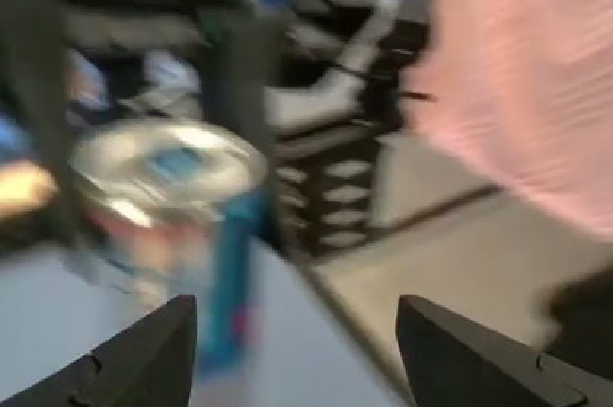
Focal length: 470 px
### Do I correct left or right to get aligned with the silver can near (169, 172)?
To center on the silver can near (169, 172), the arm must translate left.

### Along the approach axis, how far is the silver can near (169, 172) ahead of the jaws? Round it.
Projected onto the approach axis, the distance from the fingertips to the silver can near (169, 172) comes to 5 cm.

